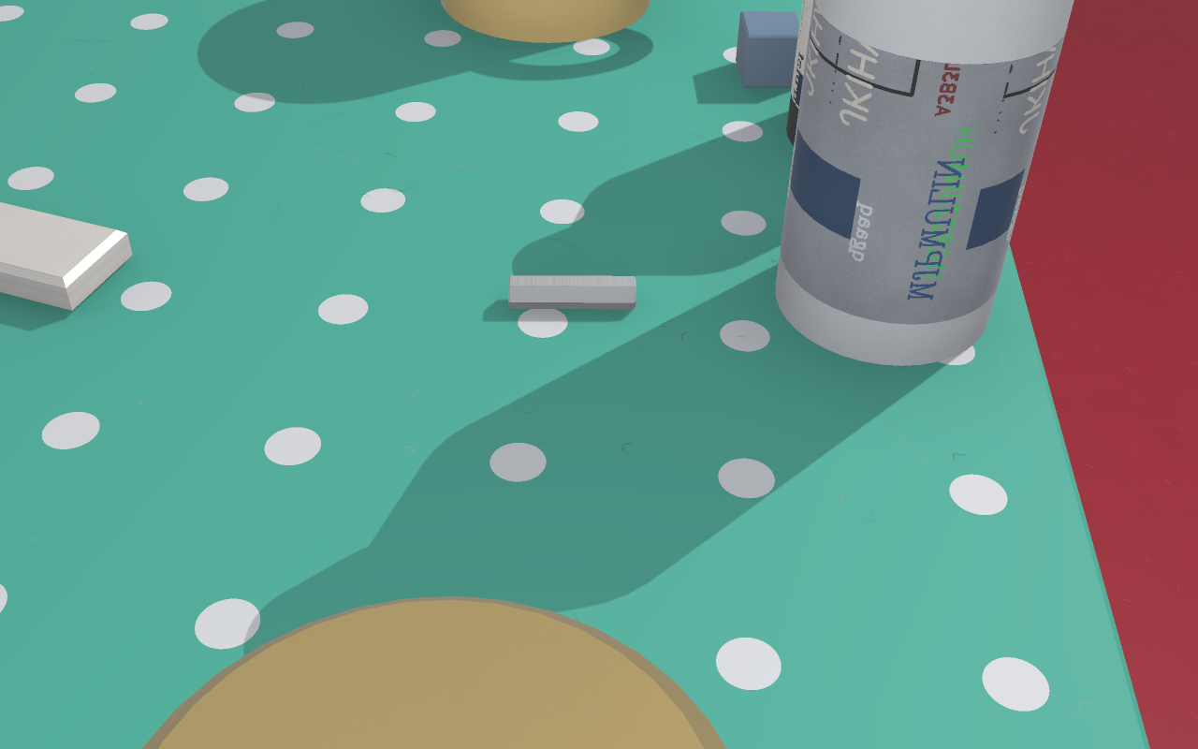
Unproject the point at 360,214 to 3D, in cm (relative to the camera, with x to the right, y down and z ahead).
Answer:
(-7.7, -5.2, 43.3)

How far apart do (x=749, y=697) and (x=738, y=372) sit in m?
0.111

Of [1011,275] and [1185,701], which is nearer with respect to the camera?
[1011,275]

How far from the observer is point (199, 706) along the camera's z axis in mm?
156

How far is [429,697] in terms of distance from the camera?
158 millimetres

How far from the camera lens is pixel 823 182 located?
1.174 ft

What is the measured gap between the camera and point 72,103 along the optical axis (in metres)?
0.483

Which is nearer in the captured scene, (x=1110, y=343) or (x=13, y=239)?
(x=13, y=239)

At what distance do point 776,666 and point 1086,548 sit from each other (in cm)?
8.8

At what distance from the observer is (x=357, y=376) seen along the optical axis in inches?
14.61

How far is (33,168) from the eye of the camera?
0.449m

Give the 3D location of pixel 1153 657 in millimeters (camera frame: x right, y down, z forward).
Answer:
(603, 308, 1454)

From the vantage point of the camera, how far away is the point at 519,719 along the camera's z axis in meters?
0.156

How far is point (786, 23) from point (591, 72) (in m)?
0.075

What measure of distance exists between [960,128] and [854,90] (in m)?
0.028

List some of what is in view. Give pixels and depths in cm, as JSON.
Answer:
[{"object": "block", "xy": [767, 48], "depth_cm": 49.4}]

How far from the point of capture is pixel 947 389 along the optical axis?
1.225ft

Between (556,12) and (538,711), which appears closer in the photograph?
(538,711)
